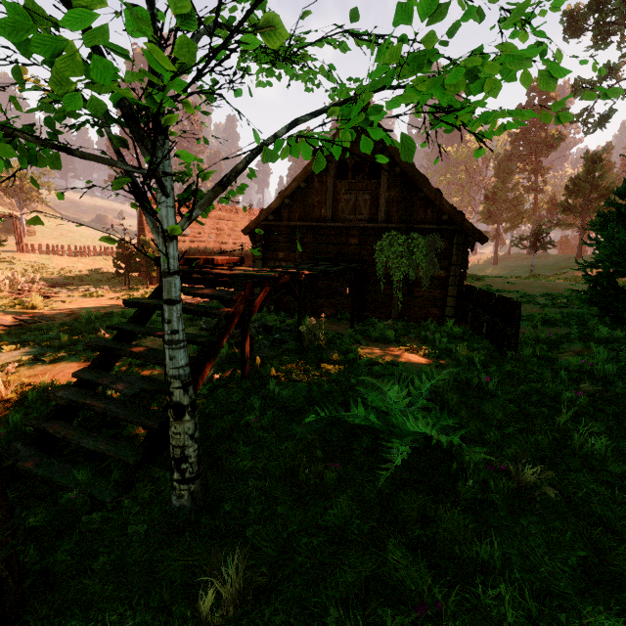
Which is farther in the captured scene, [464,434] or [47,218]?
[47,218]

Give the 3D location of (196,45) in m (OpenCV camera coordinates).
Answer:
(-0.50, -1.14, 1.34)

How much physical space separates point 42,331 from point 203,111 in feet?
29.8

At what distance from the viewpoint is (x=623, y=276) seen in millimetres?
3891

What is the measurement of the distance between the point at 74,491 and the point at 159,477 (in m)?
0.73

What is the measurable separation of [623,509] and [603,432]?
1343 millimetres

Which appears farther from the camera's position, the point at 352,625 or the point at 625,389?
the point at 625,389

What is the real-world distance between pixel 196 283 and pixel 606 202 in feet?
73.3

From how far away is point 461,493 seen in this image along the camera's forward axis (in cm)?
266

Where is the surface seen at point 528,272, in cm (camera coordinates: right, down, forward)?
(2362, -445, 3428)

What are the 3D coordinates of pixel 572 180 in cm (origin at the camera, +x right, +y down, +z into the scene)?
(2906, -1483, 3503)

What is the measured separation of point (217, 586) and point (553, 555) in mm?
2332

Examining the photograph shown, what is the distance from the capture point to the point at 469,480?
106 inches

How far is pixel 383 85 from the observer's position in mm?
2086

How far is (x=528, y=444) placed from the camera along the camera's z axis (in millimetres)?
3412

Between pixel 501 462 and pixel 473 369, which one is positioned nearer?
pixel 501 462

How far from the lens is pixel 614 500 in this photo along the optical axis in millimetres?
2822

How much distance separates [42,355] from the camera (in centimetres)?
684

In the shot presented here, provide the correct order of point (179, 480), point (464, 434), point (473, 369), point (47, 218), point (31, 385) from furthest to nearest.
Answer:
point (47, 218)
point (31, 385)
point (473, 369)
point (464, 434)
point (179, 480)

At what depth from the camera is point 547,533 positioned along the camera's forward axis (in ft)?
8.03

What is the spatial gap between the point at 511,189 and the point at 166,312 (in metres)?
51.8

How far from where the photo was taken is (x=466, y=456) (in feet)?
9.31

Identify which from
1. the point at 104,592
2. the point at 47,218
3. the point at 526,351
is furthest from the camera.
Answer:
the point at 47,218
